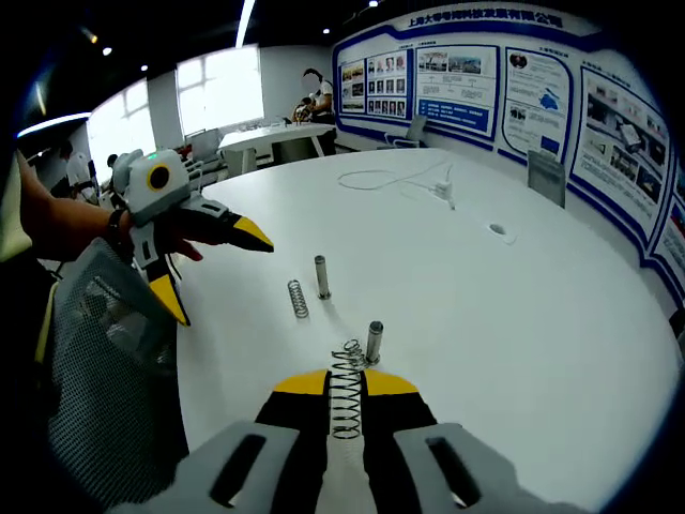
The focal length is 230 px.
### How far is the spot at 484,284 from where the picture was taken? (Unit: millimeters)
286

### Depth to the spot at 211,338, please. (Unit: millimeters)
226

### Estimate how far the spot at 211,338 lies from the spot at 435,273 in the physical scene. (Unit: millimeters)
309

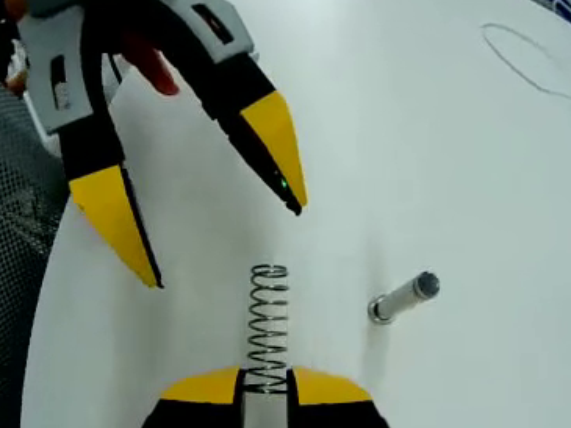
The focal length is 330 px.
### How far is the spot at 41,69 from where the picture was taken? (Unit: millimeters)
96

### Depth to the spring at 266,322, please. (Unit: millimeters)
170

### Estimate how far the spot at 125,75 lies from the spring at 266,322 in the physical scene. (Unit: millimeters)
239

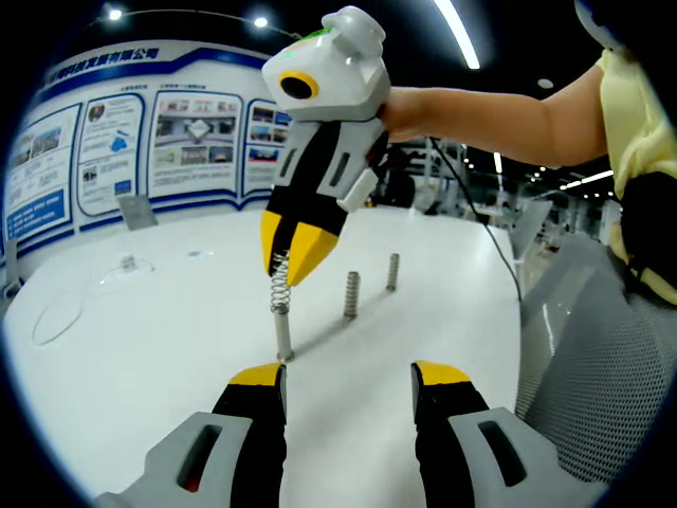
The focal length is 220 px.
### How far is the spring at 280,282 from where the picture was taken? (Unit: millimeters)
163

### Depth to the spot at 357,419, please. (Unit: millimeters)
135

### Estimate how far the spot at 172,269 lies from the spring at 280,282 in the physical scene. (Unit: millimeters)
341

